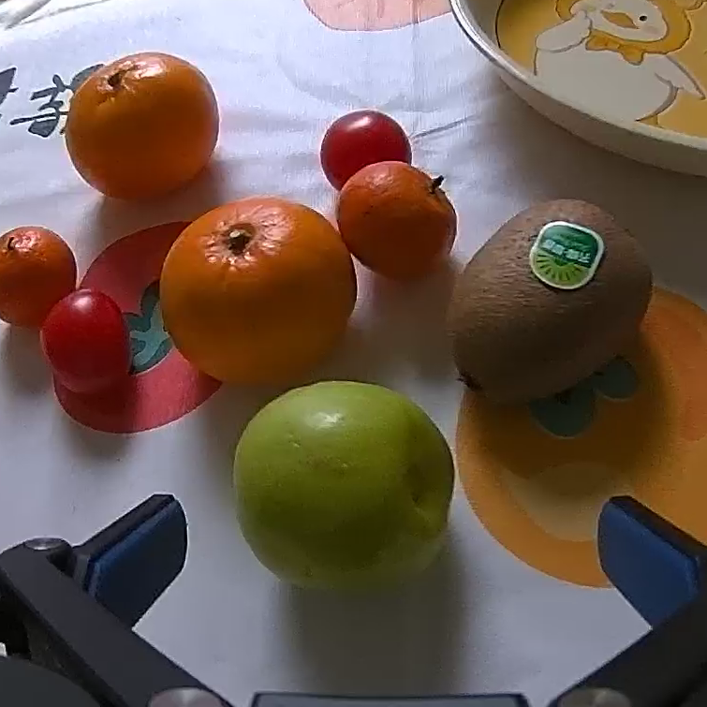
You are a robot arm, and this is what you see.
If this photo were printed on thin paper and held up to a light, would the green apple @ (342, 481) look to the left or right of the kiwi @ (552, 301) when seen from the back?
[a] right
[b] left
[a]

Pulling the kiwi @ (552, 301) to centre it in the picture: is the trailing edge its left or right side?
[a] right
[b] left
[a]

